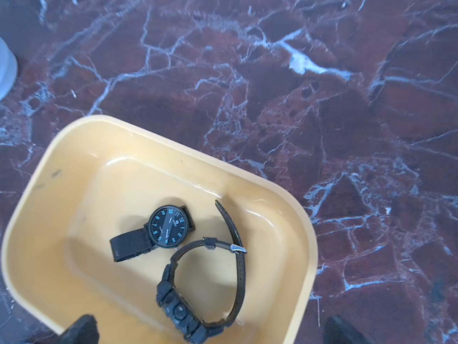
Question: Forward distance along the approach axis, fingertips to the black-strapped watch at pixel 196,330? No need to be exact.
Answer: 6 centimeters

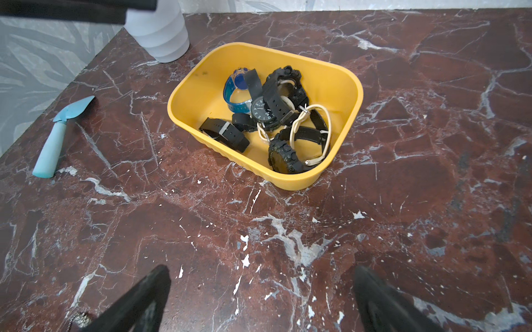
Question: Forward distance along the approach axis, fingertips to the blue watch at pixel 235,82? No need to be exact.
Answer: 29 centimeters

